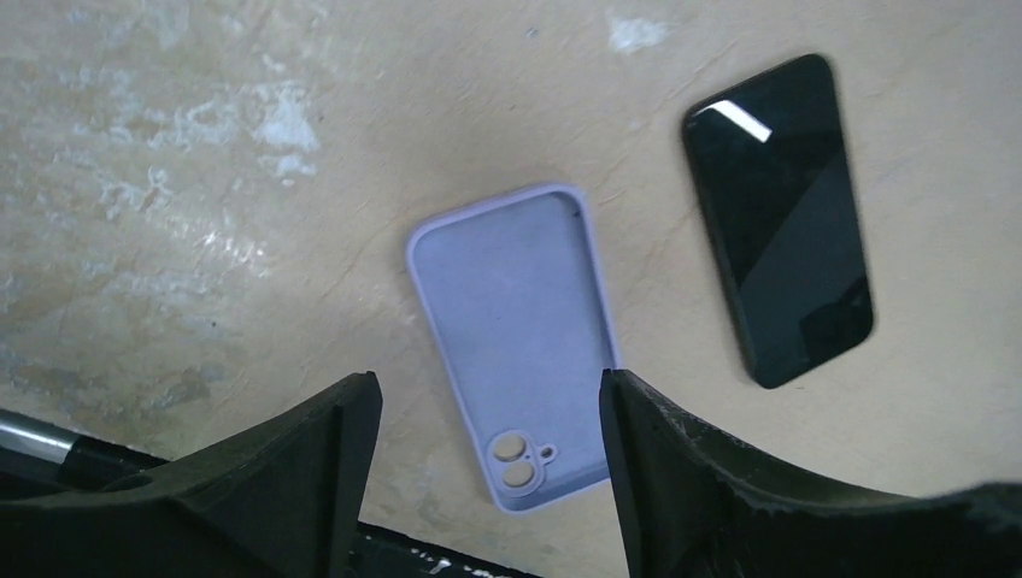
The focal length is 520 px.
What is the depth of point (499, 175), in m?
0.207
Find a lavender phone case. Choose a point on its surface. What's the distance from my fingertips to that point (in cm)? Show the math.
Where the fingertips would meet: at (491, 381), depth ~ 14.8 cm
Lavender phone case: at (520, 336), depth ~ 23.2 cm
Forward = object depth - fingertip depth = 23.2 - 14.8 = 8.4 cm
Right of the fingertips ~ 0.8 cm
Down from the fingertips ~ -0.6 cm
Straight-line distance = sqrt(forward**2 + right**2 + down**2) = sqrt(8.4**2 + 0.8**2 + (-0.6)**2) = 8.5 cm
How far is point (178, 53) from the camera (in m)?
0.172
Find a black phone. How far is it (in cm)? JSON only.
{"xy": [780, 217], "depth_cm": 23.2}
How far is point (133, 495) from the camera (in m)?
0.063
